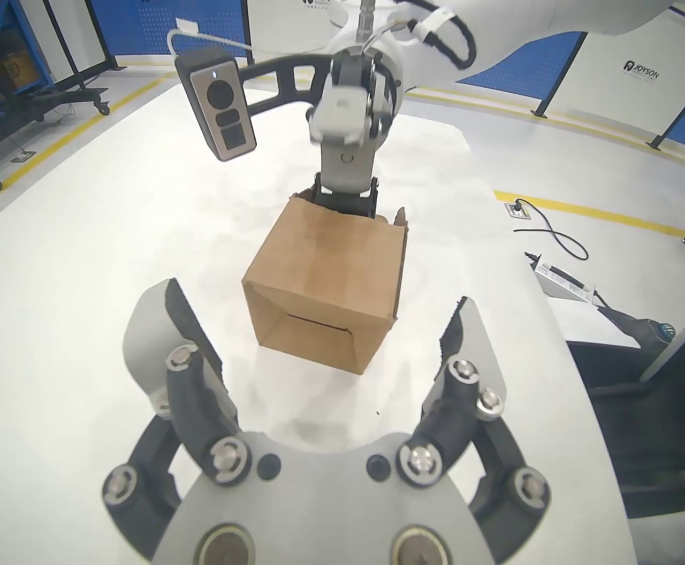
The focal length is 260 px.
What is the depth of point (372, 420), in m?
0.17
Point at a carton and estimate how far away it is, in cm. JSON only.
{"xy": [326, 266], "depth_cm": 14.4}
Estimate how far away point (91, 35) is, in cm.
207.5
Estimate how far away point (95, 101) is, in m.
1.68
